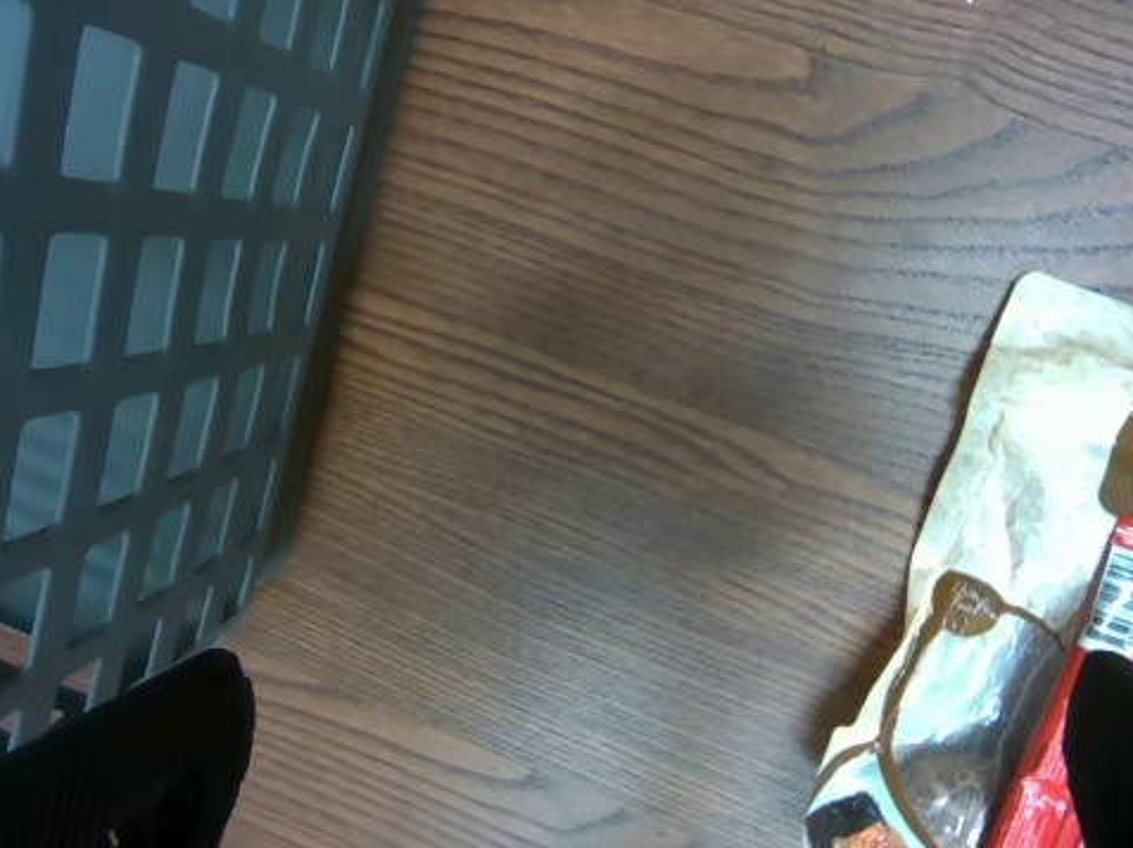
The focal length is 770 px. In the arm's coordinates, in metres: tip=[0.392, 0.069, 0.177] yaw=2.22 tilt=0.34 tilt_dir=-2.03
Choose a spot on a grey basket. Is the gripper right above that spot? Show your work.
Grey basket: pixel (124, 131)
Where the gripper would land: (723, 443)
Error right in the image ≈ -0.101 m
Error up in the image ≈ 0.078 m
Image right, in the arm's axes = (cos(yaw), sin(yaw)) = (cos(2.22), sin(2.22)) = (-0.605, 0.797)
Image up, in the arm's axes = (-sin(yaw), cos(yaw)) = (-0.797, -0.605)
Move = error right × image right + error up × image up = -0.101 × (-0.605, 0.797) + 0.078 × (-0.797, -0.605) = (-0.001, -0.128) m
New position = tip + move = (0.392, 0.069) + (-0.001, -0.128) = (0.391, -0.059) m
Length of the move = √((-0.001)² + (-0.128)²) = 0.128 m
Lined up (within 0.02 m)? 0.128 ≥ 0.02, so no
